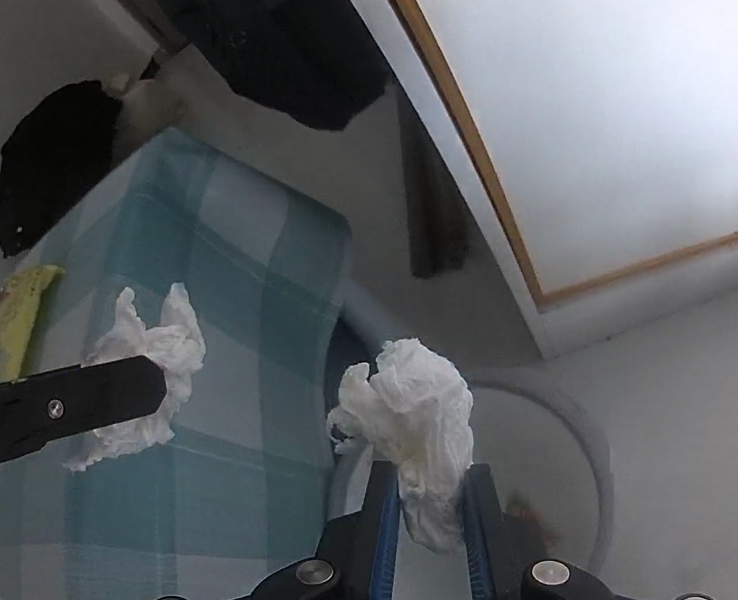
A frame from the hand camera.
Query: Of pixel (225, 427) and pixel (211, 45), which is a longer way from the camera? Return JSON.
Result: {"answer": "pixel (211, 45)"}
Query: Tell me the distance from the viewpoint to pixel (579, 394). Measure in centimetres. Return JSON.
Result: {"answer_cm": 50.2}
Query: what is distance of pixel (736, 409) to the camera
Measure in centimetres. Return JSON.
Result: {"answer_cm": 40.0}
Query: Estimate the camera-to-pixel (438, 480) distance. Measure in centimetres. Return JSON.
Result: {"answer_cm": 11.3}
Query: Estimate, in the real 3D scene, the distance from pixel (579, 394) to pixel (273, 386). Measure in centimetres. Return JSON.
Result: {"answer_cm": 35.0}
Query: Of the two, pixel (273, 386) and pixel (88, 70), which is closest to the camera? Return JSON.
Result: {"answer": "pixel (273, 386)"}
